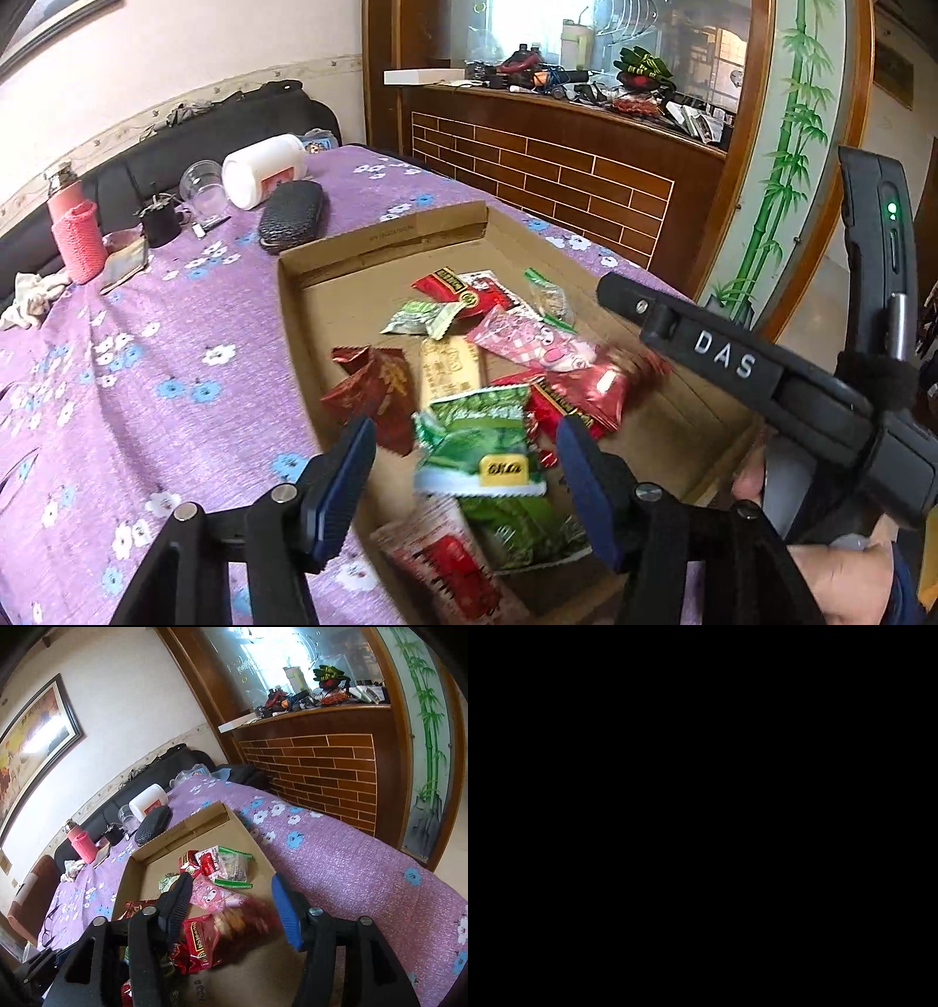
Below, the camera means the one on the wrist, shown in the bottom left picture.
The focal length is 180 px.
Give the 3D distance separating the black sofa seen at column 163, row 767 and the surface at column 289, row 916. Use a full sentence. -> The direct distance between the black sofa seen at column 163, row 767 and the surface at column 289, row 916 works out to 1.599 metres.
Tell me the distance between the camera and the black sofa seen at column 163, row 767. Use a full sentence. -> From where the picture was taken, the black sofa seen at column 163, row 767 is about 1.437 metres away.
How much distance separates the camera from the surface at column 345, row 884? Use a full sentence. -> Seen from the camera, the surface at column 345, row 884 lies at a depth of 0.132 metres.
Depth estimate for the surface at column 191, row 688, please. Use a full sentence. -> The estimated depth of the surface at column 191, row 688 from the camera is 1.233 metres.
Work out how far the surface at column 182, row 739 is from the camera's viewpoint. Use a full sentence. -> The z-distance from the camera to the surface at column 182, row 739 is 1.595 metres.
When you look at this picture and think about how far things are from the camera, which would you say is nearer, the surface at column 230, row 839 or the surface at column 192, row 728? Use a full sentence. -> Between the surface at column 230, row 839 and the surface at column 192, row 728, the one more in the foreground is the surface at column 230, row 839.
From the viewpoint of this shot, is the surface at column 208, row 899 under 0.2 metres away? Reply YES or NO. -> YES
